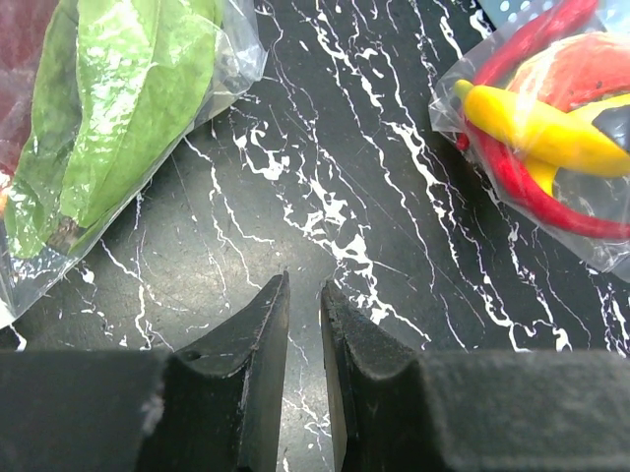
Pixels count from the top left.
Prompt: The spot at pixel column 73, row 160 — depth?
[A] 7 cm
[B] 4 cm
[C] 11 cm
[D] 17 cm
Response: [D]

Prompt: How far off is the spot at pixel column 308, row 186 from the spot at pixel column 172, row 277?
[A] 22 cm
[B] 11 cm
Response: [B]

Prompt: Tell which is farther away: the spot at pixel column 376, row 362 or the spot at pixel column 308, row 186.
[A] the spot at pixel column 376, row 362
[B] the spot at pixel column 308, row 186
Response: [B]

Prompt: Is the spot at pixel column 214, row 152 or the spot at pixel column 43, row 188 the nearer one?
[A] the spot at pixel column 43, row 188
[B] the spot at pixel column 214, row 152
Response: [A]

Prompt: Please give distance of the spot at pixel column 263, row 96 from the spot at pixel column 73, row 160.
[A] 7 cm
[B] 3 cm
[C] 1 cm
[D] 15 cm
Response: [D]

Prompt: Out of the spot at pixel column 172, row 277 and the spot at pixel column 263, row 96, which is closer in?
[A] the spot at pixel column 172, row 277
[B] the spot at pixel column 263, row 96
Response: [A]

